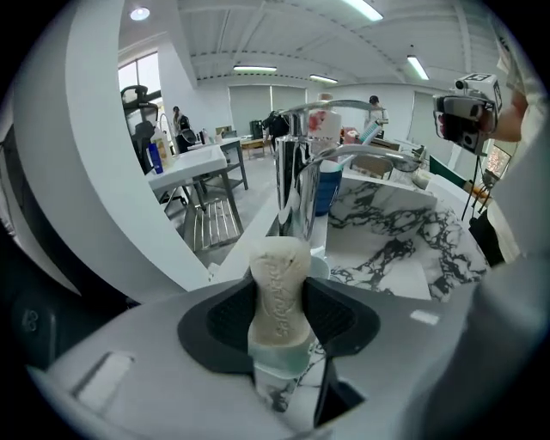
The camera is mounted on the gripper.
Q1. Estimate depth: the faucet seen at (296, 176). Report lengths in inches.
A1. That's 4.2 inches.

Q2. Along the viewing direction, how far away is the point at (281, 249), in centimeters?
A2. Estimated at 9.4 centimeters.

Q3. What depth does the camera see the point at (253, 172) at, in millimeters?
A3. About 2571 millimeters from the camera.

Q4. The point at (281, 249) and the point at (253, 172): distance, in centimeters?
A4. Looks like 270.4 centimeters.

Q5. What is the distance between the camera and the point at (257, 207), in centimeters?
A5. Close to 159.3 centimeters.

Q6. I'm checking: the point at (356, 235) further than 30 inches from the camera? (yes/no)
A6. no

